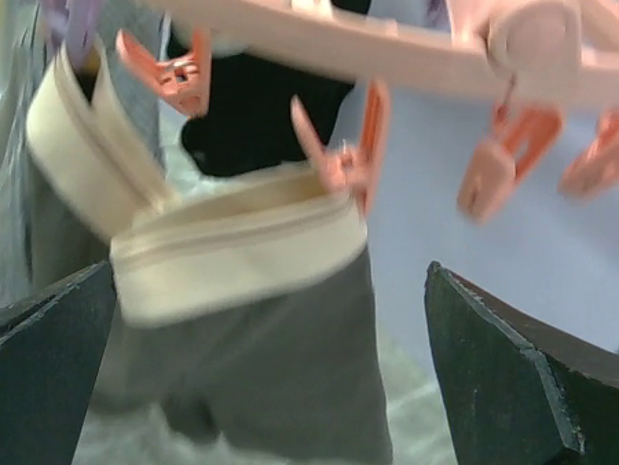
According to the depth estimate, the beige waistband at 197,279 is 0.237 m from the camera.
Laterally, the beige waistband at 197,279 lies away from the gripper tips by 0.034 m left.
